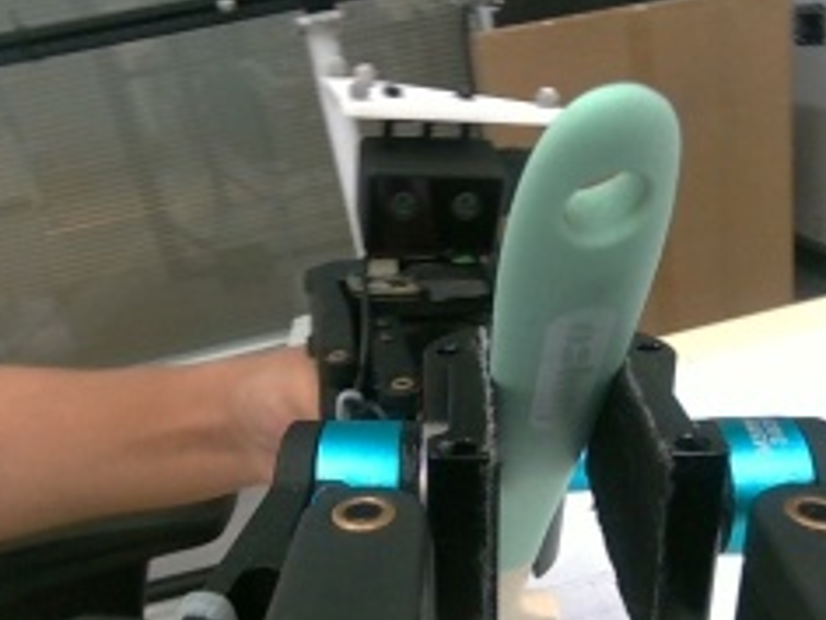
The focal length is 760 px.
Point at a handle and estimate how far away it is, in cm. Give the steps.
Pixel: (582, 348)
Edge pixels: (493, 316), (626, 349)
Size in the image = √((626 - 493)² + (349 - 316)²) = 137 px
True size ≈ 1.7 cm
Depth = focal length · true size / size in the image = 760 · 1.7 / 137 = 9.4 cm
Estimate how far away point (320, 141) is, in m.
2.35
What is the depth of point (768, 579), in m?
0.07
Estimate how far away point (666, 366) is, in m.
0.10
